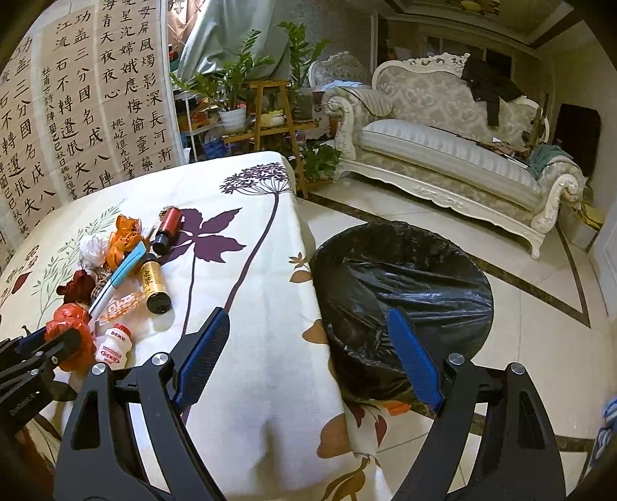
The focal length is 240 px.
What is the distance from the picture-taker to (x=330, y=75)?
8.244 ft

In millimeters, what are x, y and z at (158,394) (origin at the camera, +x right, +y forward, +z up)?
(-45, 50, -44)

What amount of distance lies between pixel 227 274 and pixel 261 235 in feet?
0.201

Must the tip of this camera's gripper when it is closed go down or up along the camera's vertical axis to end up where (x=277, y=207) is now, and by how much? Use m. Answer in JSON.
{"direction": "up", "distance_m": 0.088}

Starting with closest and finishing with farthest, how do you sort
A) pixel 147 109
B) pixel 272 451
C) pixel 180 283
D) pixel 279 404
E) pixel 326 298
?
pixel 272 451 < pixel 279 404 < pixel 180 283 < pixel 326 298 < pixel 147 109

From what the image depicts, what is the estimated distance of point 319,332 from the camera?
0.162 metres

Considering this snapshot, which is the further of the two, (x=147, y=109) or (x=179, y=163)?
(x=179, y=163)

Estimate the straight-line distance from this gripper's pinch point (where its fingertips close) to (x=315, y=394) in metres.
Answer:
0.054

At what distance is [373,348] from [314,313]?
0.624ft

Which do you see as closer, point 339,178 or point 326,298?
point 326,298

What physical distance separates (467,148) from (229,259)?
4.837 ft

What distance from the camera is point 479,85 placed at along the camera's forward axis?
45.46 inches

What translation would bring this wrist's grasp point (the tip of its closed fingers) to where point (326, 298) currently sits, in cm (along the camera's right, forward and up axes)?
(2.3, 21.2, -3.6)

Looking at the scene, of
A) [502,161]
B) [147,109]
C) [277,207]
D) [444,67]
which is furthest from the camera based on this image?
[444,67]

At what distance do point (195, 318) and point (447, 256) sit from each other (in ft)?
1.224

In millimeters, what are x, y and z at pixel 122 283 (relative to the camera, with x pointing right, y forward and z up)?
(-182, 177, -34)

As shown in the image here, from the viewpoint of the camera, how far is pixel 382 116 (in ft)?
5.060

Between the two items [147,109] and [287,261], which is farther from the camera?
[147,109]

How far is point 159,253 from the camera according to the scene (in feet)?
0.740

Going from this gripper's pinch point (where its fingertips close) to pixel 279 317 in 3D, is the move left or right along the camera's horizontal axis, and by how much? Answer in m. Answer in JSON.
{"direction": "left", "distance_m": 0.024}

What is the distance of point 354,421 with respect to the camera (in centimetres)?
23.1

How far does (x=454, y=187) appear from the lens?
1228mm

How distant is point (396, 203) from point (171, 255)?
1.478 m

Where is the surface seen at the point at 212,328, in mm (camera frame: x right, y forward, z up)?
(-41, 90, -34)

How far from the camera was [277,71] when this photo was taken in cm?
132.8

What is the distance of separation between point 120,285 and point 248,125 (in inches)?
48.15

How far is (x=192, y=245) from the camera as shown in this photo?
241mm
